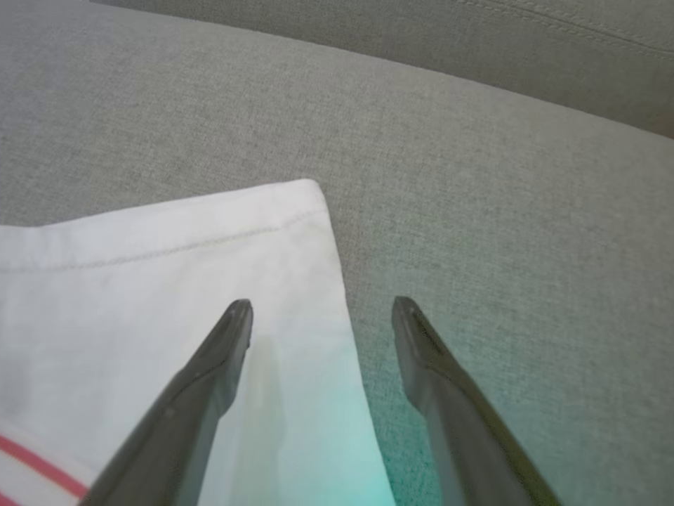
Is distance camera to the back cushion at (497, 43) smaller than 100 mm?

No.

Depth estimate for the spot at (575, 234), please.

143 mm.

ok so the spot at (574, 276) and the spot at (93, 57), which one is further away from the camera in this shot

The spot at (93, 57).

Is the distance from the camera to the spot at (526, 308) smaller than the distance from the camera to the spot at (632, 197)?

Yes.

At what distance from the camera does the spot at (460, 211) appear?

142 mm.

